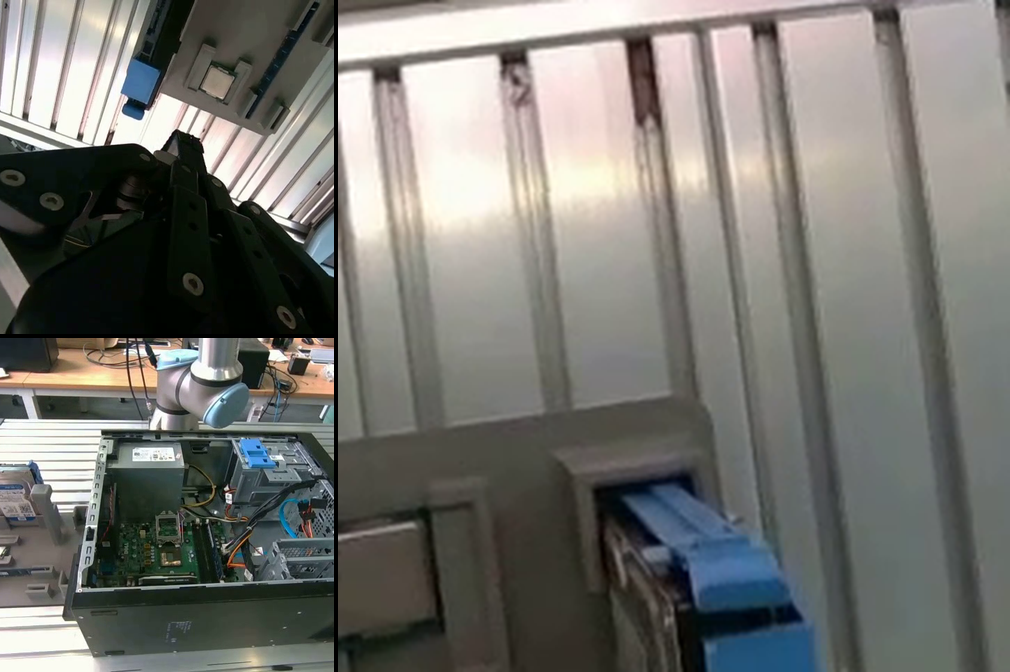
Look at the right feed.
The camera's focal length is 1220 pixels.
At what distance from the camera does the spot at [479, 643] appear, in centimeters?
35.6 centimeters

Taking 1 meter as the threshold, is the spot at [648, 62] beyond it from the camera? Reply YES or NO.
NO

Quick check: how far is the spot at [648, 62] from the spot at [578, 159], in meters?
0.039 meters

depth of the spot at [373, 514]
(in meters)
0.355 meters

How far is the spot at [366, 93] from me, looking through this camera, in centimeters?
36.8 centimeters

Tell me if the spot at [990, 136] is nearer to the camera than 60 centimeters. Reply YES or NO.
YES

